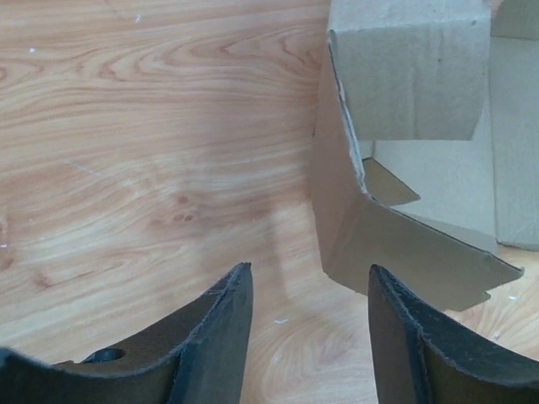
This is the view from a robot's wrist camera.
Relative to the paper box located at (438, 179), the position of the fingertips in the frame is lower.
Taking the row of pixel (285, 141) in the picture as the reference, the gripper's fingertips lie below it.
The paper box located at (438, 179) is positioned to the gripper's right.
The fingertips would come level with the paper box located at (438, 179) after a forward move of 12 cm.
